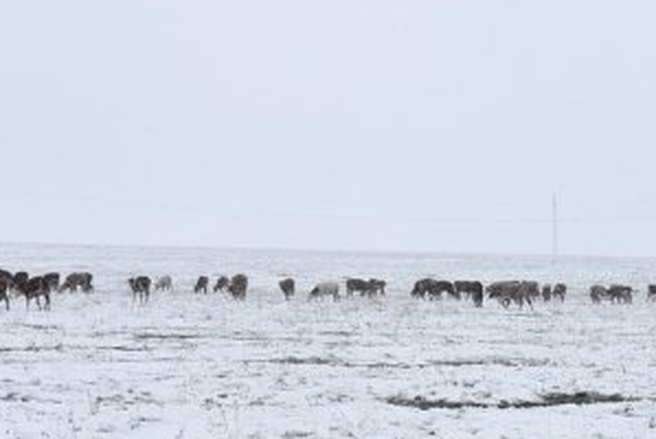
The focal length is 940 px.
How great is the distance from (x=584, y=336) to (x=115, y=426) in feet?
47.6

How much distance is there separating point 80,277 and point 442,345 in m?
22.9

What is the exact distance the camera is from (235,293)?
37.5 m

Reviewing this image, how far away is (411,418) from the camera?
11374 mm

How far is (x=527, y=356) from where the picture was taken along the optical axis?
18.1m

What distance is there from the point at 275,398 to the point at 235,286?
25.1 meters

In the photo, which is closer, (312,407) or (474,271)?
(312,407)

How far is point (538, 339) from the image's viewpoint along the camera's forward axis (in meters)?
21.9

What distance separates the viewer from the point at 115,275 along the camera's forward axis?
5573cm

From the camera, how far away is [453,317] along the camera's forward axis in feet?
95.5

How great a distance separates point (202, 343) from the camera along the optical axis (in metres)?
20.4

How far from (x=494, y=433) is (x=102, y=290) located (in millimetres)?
32472

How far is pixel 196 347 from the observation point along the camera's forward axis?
19476 mm

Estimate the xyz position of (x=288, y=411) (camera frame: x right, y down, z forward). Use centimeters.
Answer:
(-48, 241, 1175)

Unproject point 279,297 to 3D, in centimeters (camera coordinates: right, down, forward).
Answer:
(-186, 318, 3814)

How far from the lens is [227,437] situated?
33.4ft

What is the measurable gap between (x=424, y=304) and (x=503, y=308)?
10.0 ft

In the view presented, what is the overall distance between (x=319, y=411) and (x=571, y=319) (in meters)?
18.7

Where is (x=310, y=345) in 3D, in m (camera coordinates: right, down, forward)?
(-0.35, 2.70, 20.07)
